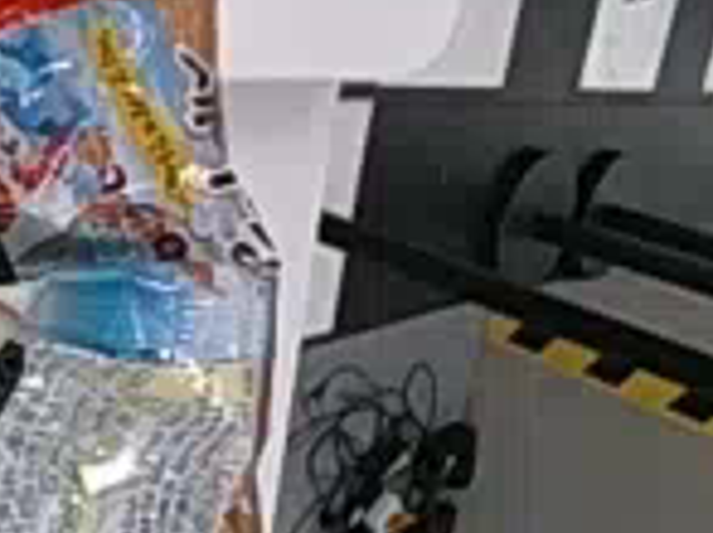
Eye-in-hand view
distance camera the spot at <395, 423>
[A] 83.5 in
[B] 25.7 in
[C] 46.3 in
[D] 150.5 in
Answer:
[A] 83.5 in
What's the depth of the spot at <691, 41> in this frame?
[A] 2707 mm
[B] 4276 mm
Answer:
[A] 2707 mm
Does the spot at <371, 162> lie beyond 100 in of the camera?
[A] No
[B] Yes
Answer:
[A] No
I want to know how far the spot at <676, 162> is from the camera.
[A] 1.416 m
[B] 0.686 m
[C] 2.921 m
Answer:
[C] 2.921 m
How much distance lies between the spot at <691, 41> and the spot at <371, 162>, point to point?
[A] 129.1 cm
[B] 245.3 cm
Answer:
[A] 129.1 cm
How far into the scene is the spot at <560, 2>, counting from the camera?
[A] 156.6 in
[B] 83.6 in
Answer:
[B] 83.6 in
